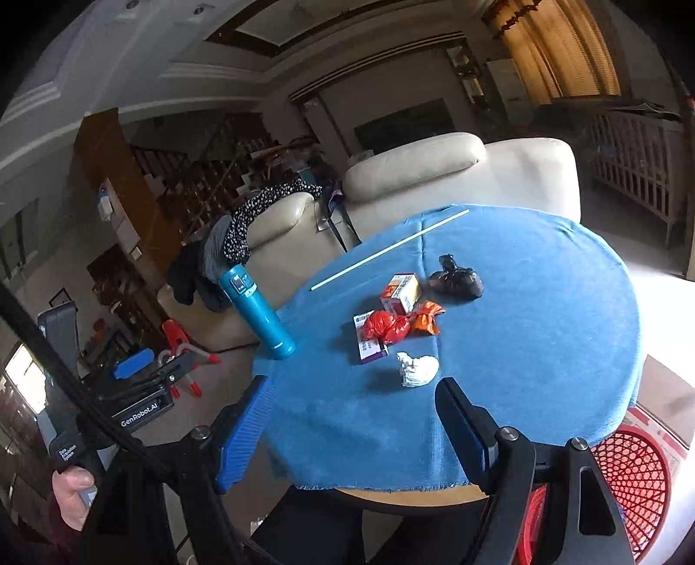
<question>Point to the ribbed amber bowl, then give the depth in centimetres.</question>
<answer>I'd need a view that shows the ribbed amber bowl, and this one doesn't.</answer>
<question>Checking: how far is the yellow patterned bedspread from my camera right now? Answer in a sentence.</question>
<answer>I can't answer that: there isn't a yellow patterned bedspread in the photo.</answer>
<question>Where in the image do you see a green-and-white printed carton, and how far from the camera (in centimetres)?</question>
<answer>There isn't a green-and-white printed carton in this view.</answer>
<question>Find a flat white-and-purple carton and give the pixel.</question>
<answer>[369, 346]</answer>
